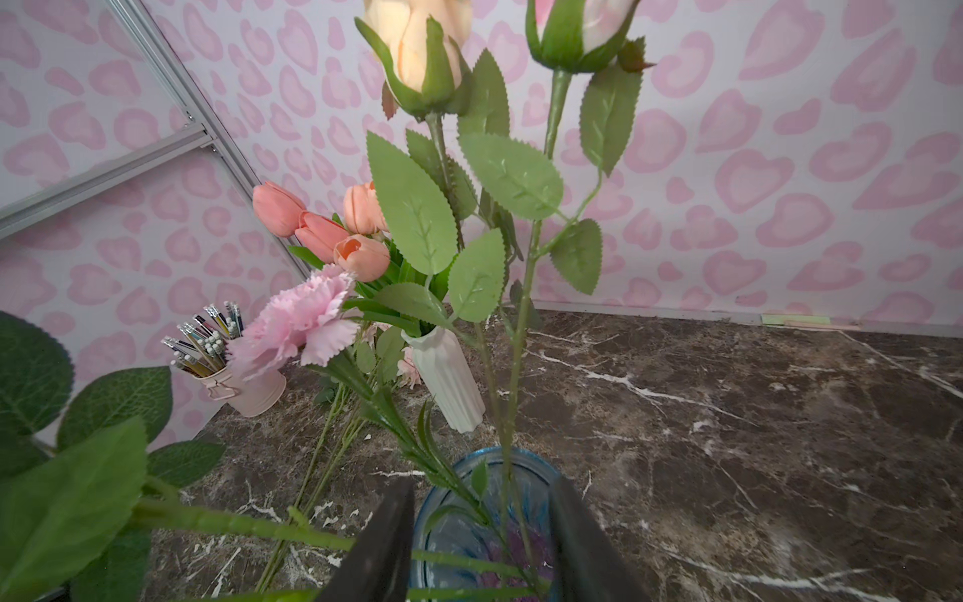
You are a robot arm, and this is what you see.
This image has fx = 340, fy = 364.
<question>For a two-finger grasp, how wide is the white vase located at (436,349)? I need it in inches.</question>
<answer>I'd say 2.2 inches.</answer>
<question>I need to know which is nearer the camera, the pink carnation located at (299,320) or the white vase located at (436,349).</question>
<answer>Going with the pink carnation.</answer>
